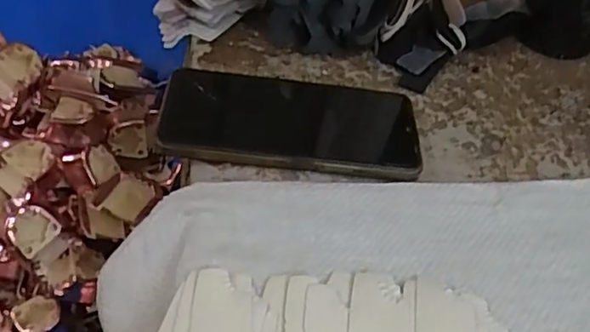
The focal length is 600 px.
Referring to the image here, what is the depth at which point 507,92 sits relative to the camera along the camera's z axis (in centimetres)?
45.3

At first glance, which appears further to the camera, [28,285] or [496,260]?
[28,285]

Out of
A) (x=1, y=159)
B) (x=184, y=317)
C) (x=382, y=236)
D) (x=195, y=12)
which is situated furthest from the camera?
(x=195, y=12)

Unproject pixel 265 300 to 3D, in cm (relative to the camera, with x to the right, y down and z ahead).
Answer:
(-1.4, 6.5, 29.1)

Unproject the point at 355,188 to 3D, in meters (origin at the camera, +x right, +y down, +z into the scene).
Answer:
(0.036, 0.013, 0.351)

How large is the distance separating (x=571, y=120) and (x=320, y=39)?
0.635ft

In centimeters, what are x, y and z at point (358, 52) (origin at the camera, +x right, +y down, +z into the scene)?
(4.9, -8.8, 46.5)

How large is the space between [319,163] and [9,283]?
24.4cm

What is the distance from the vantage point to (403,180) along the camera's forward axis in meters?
0.363

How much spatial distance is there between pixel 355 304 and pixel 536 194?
0.483 ft

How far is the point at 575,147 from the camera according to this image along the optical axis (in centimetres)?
41.5

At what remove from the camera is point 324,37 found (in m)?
0.456

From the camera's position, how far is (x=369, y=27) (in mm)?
454

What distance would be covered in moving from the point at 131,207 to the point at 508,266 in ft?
0.814

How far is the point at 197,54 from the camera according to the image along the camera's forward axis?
44.6cm

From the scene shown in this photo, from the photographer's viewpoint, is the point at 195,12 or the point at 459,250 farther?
the point at 195,12

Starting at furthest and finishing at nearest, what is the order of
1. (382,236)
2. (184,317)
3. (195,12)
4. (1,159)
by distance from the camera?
(195,12)
(1,159)
(382,236)
(184,317)

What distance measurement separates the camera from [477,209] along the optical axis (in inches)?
13.94

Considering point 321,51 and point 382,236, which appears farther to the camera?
point 321,51

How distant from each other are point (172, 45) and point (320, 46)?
0.118 m

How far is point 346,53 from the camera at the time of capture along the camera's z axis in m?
0.467

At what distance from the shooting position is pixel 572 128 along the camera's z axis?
42.8 cm

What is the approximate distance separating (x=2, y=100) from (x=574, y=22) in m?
0.440
